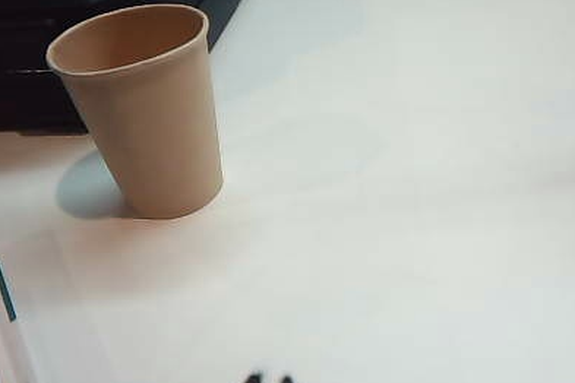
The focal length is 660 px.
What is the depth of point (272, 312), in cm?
28.6
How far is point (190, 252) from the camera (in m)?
0.324
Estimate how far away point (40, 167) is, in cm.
40.3
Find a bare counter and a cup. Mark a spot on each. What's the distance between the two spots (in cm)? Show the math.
Bare counter: at (438, 225), depth ≈ 32.0 cm
Cup: at (141, 107), depth ≈ 30.4 cm
Offset across the image ≈ 15.0 cm
Depth offset = 32.0 − 30.4 = 1.6 cm
Straight-line distance = √(offset across the image² + depth offset²) = √(15.0² + 1.6²) = 15.1 cm
